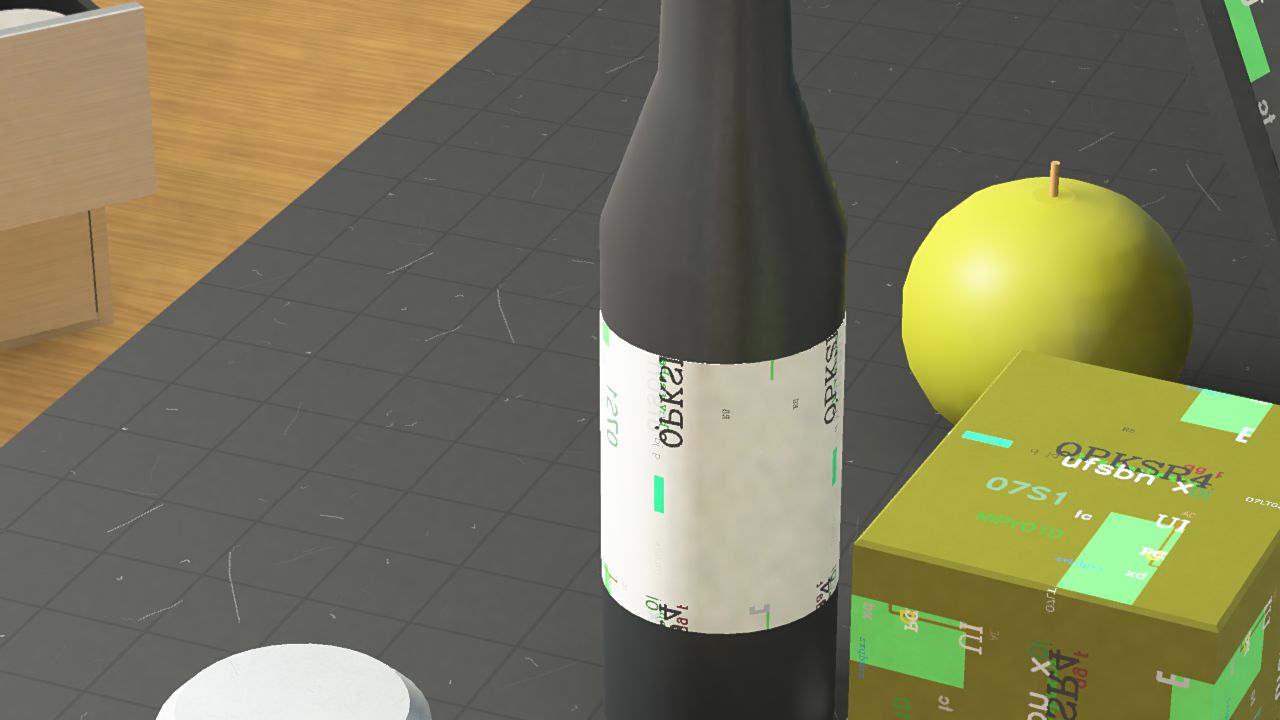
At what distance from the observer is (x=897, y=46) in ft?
4.33

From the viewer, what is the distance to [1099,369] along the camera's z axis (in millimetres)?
628

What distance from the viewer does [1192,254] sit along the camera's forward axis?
3.825 feet

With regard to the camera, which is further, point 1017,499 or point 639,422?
point 639,422

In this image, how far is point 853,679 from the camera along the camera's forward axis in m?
0.59

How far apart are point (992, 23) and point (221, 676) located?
27.61 inches

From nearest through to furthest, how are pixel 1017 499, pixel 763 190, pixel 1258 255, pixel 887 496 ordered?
pixel 1017 499 → pixel 763 190 → pixel 1258 255 → pixel 887 496

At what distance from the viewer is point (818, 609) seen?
89.8 centimetres

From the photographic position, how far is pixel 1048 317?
1000 mm

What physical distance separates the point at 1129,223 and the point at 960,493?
0.44m

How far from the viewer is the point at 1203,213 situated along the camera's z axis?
46.97 inches

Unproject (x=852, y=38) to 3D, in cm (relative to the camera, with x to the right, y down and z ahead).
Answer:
(7.8, -11.8, 132.6)

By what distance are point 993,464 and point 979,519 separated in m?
0.02

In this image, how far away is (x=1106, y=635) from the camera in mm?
562

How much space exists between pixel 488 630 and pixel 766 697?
98mm

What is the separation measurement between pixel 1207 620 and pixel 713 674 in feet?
1.14

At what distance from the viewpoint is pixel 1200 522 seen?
581 millimetres

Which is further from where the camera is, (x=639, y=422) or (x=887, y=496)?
(x=887, y=496)

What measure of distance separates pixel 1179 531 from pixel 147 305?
2168 millimetres

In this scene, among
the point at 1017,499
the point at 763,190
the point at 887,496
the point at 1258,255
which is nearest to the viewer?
the point at 1017,499

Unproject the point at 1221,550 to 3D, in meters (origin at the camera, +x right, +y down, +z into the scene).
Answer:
(0.093, 0.030, 0.573)

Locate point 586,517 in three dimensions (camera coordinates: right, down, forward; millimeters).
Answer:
(-15, 45, 1017)
